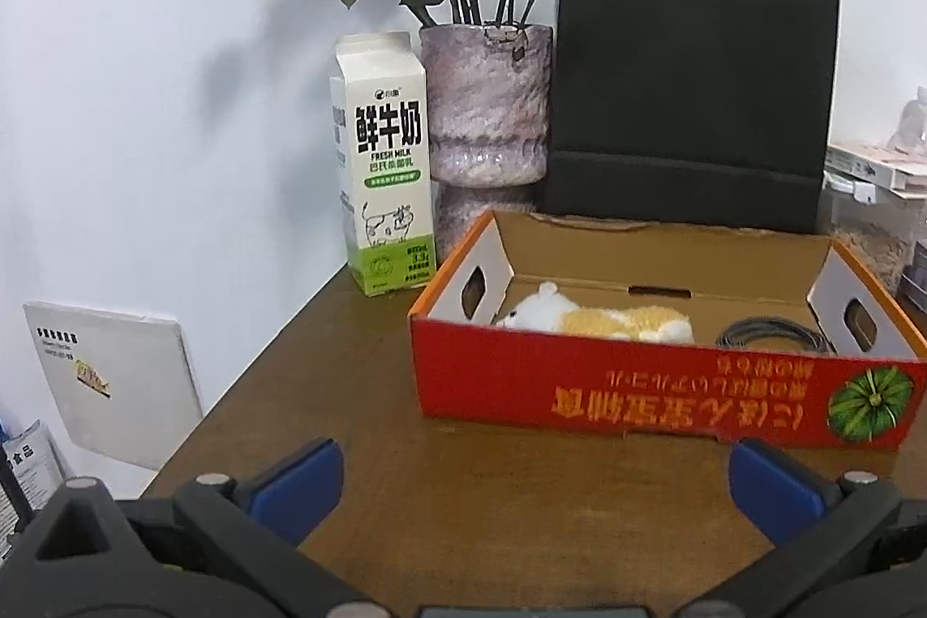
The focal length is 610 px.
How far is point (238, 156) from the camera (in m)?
0.69
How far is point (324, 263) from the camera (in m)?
0.74
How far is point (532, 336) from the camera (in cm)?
34.3
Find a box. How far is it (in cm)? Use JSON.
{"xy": [857, 395], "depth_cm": 33.1}
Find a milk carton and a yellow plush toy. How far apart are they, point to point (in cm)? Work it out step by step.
Milk carton: pixel (379, 95), depth ≈ 48.2 cm
Yellow plush toy: pixel (547, 311), depth ≈ 41.2 cm
Offset across the image ≈ 22.7 cm
Depth offset = 48.2 − 41.2 = 7.0 cm
Straight-line distance = √(offset across the image² + depth offset²) = √(22.7² + 7.0²) = 23.8 cm
